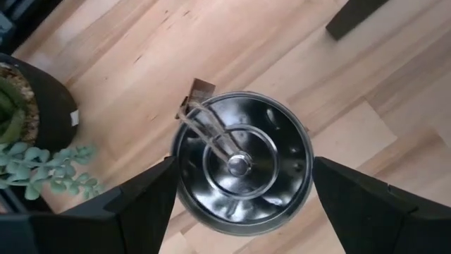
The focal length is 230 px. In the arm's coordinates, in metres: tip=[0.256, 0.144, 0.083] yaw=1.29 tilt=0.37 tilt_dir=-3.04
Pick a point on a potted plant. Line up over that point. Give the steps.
Potted plant: pixel (38, 106)
Where the gripper would land: (248, 168)
Offset right in the image ≈ -0.159 m
Offset up in the image ≈ 0.038 m
Image right, in the arm's axes = (cos(yaw), sin(yaw)) = (cos(1.29), sin(1.29)) = (0.277, 0.961)
Image up, in the arm's axes = (-sin(yaw), cos(yaw)) = (-0.961, 0.277)
Move = offset right × image right + offset up × image up = -0.159 × (0.277, 0.961) + 0.038 × (-0.961, 0.277) = (-0.081, -0.142) m
Target = tip + move = (0.256, 0.144) + (-0.081, -0.142) = (0.175, 0.002) m
Length of the move = √((-0.081)² + (-0.142)²) = 0.163 m
Lined up before moving (within 0.02 m)? 0.163 ≥ 0.02, so no
